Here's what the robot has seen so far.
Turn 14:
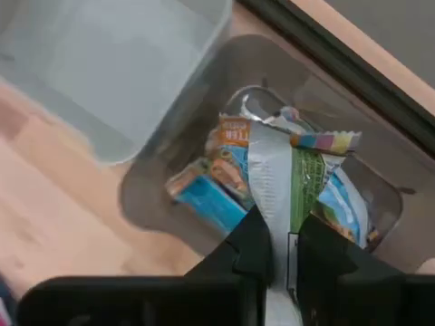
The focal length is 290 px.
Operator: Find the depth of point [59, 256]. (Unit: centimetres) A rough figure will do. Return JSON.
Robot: {"result_cm": 28}
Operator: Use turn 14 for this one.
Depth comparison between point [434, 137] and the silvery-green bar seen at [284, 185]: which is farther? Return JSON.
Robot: {"result": "point [434, 137]"}
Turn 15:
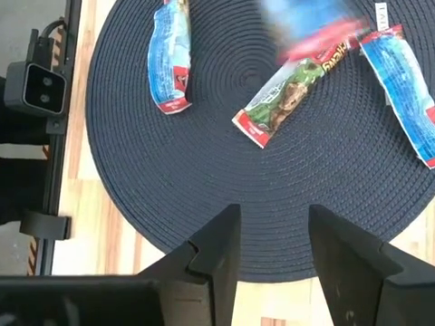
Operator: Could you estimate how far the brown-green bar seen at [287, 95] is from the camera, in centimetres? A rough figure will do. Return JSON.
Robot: {"result_cm": 25}
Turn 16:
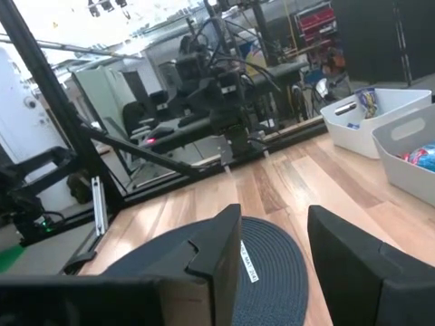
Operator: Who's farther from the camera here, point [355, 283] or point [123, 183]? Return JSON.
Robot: {"result": "point [123, 183]"}
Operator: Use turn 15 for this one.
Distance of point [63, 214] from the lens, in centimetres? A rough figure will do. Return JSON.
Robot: {"result_cm": 34}
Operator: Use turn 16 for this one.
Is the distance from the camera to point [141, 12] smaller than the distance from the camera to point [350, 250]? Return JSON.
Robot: {"result": false}
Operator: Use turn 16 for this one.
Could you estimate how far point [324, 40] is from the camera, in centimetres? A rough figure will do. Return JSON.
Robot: {"result_cm": 413}
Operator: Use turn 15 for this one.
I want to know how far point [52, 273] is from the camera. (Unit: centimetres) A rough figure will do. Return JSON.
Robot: {"result_cm": 33}
